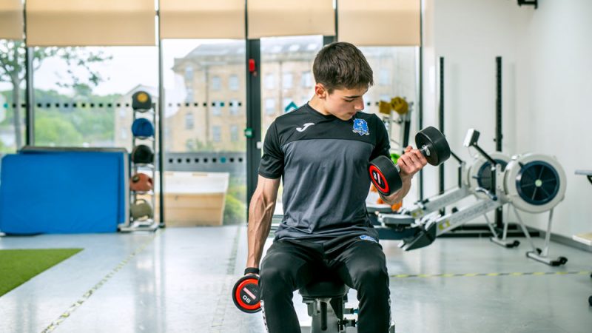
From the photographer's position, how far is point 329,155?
212cm

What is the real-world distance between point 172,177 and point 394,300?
4.41m

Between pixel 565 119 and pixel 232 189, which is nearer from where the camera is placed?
pixel 565 119

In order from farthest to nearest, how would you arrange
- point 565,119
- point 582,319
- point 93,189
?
point 93,189 → point 565,119 → point 582,319

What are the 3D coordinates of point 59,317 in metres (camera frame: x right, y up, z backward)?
(-1.31, -0.83, -3.45)

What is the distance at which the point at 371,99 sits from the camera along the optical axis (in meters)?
7.39

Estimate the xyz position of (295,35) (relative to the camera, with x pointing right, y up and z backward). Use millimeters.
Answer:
(-4, 1538, -7352)

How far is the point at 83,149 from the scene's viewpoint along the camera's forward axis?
278 inches

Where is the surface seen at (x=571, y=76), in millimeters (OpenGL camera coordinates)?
(2433, 793, -5508)

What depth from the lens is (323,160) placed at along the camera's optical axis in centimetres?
212

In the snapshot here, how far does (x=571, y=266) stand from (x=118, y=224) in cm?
466

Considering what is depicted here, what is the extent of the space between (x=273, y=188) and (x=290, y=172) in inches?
4.5

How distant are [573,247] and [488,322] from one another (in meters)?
2.72

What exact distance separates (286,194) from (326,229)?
20cm

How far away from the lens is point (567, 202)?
564 centimetres

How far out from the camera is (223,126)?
7.59 m

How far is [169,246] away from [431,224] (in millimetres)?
2511

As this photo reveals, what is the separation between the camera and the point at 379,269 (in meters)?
1.89

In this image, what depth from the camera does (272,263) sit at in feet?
6.41

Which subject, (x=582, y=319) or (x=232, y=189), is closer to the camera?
(x=582, y=319)

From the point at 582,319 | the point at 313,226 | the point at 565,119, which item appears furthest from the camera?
the point at 565,119

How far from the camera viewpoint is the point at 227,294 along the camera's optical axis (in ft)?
12.9

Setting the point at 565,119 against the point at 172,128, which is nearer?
the point at 565,119
